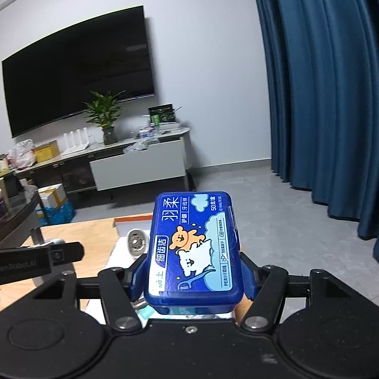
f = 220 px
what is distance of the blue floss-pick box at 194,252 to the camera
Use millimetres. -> 126 millimetres
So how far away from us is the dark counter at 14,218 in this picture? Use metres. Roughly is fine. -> 0.55 metres
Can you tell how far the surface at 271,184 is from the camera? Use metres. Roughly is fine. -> 1.63 metres
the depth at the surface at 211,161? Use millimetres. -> 1951 millimetres
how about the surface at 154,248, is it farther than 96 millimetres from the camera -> yes
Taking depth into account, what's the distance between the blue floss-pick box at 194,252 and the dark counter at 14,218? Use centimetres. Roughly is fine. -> 71 centimetres
